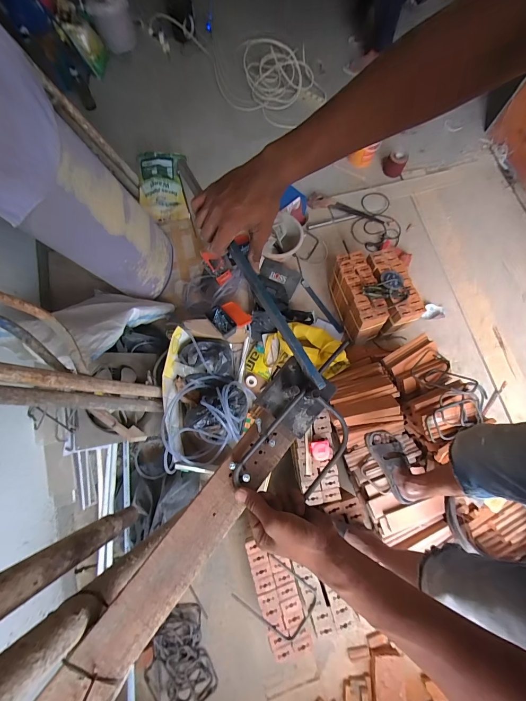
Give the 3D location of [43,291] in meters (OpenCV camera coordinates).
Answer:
(-1.067, -0.287, 1.438)

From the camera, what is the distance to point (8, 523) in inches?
36.37

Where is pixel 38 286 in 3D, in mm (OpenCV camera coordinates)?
(-1070, -304, 1411)

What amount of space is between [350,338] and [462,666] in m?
1.213

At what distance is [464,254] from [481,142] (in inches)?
33.52

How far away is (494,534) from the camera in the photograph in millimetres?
935

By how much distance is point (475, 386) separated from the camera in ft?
3.422

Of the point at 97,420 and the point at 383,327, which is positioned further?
the point at 383,327

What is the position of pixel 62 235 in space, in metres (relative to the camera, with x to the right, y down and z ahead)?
(-0.686, -0.392, 1.012)

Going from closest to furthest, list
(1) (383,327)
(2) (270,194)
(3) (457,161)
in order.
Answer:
(2) (270,194), (1) (383,327), (3) (457,161)

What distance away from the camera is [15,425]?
3.342 feet

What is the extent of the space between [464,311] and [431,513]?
39.36 inches

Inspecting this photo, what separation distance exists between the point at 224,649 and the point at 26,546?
0.784m

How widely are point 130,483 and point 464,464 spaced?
1.132 meters

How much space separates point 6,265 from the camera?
1.279 metres

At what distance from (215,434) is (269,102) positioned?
203.5 cm

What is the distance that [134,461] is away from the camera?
1.233 meters

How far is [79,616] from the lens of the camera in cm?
32.6

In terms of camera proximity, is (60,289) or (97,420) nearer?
(97,420)

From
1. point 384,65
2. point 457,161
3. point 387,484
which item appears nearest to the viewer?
point 384,65

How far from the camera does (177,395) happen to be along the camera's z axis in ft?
3.812

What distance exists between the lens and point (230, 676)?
3.496ft
